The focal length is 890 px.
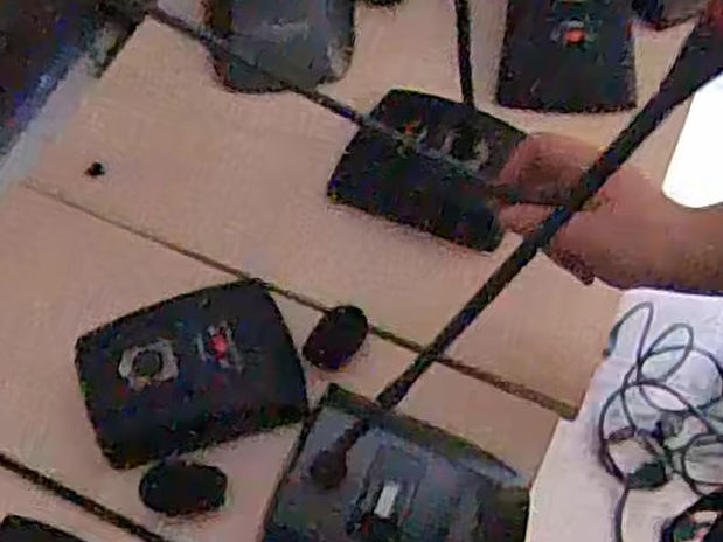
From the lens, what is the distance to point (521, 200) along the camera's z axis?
50.1cm

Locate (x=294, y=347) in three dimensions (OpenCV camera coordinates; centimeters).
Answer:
(-4.5, 5.1, 59.9)

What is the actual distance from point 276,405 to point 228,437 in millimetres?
37

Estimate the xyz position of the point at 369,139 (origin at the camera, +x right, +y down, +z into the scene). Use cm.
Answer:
(0.6, -9.3, 63.4)

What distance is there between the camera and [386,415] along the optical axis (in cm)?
56.3

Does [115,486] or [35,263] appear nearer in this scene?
[115,486]

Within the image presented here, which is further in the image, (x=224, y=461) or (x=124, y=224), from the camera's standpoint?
(x=124, y=224)

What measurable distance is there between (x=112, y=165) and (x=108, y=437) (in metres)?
0.22

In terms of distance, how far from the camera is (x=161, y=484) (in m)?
0.56

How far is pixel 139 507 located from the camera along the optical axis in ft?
1.82

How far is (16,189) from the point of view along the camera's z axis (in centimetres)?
67.1

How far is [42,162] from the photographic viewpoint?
0.67 metres

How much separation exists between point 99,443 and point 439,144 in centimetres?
30.3

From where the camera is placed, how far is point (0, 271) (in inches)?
25.01

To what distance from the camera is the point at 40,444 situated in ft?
1.88

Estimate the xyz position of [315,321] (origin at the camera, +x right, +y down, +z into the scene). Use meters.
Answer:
(-0.031, 0.035, 0.609)

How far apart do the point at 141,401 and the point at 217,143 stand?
8.77 inches

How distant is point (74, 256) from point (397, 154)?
0.24 metres

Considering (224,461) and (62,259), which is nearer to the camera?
(224,461)

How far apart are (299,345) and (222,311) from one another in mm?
56

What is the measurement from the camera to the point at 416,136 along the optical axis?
0.63 metres
